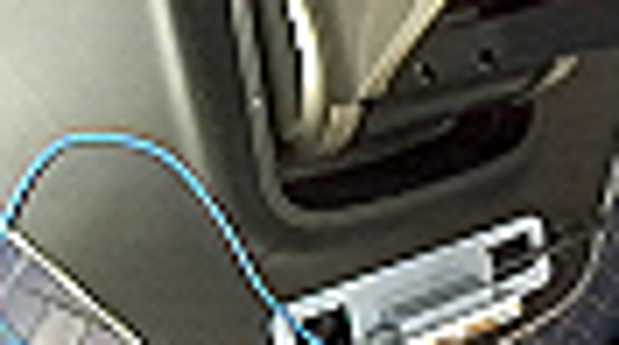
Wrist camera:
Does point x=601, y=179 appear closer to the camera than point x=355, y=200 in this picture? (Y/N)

N

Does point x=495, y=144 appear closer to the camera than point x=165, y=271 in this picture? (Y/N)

N

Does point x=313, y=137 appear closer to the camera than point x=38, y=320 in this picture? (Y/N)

Y

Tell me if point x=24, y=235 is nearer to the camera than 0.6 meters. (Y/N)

Y

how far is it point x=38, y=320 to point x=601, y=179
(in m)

roughly 0.556 meters

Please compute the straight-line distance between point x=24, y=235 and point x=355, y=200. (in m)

roughly 0.190 meters

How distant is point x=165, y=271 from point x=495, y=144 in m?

roughly 0.238 meters

